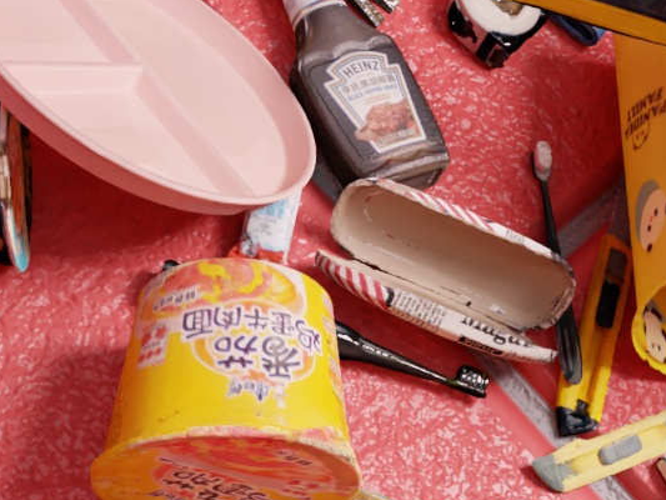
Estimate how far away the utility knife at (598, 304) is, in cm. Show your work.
Edge pixels: (623, 192), (570, 435)
Actual size across the line of sight ~ 16.9 cm
Apparent size = sqrt((623 - 570)**2 + (435 - 192)**2) = 249 px
Focal length ~ 1150 px
Depth = focal length * actual size / apparent size = 1150 * 16.9 / 249 = 78.1 cm
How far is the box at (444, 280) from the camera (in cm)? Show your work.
Edge pixels: (332, 208), (566, 312)
Actual size across the line of sight ~ 15.8 cm
Apparent size = sqrt((566 - 332)**2 + (312 - 208)**2) = 256 px
Depth = focal length * actual size / apparent size = 1150 * 15.8 / 256 = 71.0 cm
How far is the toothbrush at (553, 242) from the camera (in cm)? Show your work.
Edge pixels: (540, 141), (574, 384)
Actual size across the line of sight ~ 16.5 cm
Apparent size = sqrt((574 - 540)**2 + (384 - 141)**2) = 245 px
Depth = focal length * actual size / apparent size = 1150 * 16.5 / 245 = 77.4 cm
